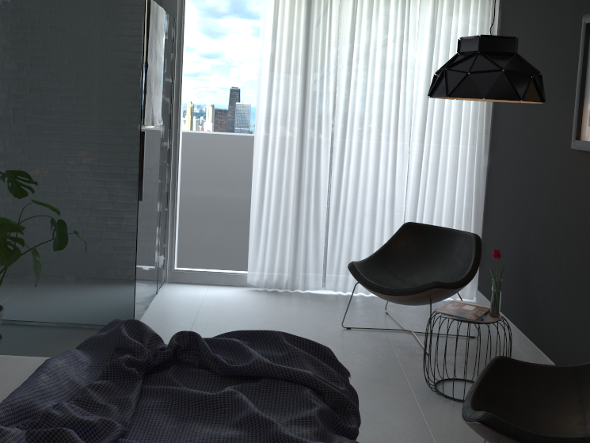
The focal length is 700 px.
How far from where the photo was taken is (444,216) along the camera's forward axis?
5.61 m

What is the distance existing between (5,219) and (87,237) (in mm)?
511

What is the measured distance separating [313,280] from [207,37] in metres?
2.10

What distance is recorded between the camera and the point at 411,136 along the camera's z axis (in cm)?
546

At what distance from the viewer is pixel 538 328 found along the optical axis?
4363mm

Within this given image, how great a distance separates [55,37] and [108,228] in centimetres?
122

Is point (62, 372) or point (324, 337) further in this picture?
point (324, 337)

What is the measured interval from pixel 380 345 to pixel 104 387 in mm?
2515

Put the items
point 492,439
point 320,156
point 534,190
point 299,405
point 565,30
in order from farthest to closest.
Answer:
1. point 320,156
2. point 534,190
3. point 565,30
4. point 492,439
5. point 299,405

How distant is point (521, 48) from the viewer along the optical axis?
483cm

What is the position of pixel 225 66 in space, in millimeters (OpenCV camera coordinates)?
(-553, -1225, 5474)

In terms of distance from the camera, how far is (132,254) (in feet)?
14.6

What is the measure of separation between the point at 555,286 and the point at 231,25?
3.07 m

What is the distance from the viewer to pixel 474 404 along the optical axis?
2796mm

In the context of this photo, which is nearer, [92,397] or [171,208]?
[92,397]

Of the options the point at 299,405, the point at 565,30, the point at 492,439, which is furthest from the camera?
the point at 565,30

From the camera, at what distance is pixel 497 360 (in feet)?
10.0

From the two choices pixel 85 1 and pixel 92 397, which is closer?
pixel 92 397

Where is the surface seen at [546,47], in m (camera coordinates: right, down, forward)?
(1.58, -1.10, 4.36)

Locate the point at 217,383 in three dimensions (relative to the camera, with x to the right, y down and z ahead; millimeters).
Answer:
(-265, 548, 2419)

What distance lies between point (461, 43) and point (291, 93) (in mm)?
2031

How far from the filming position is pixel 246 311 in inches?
200

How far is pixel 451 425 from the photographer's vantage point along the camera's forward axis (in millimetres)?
3448
